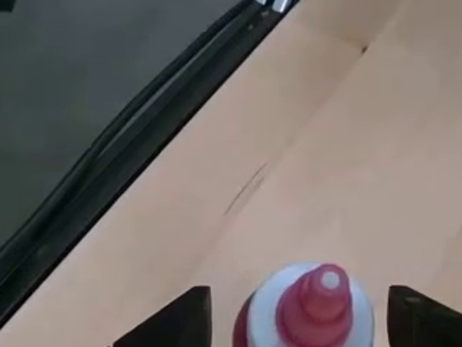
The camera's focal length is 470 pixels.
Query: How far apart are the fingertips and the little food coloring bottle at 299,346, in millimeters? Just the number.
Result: 19
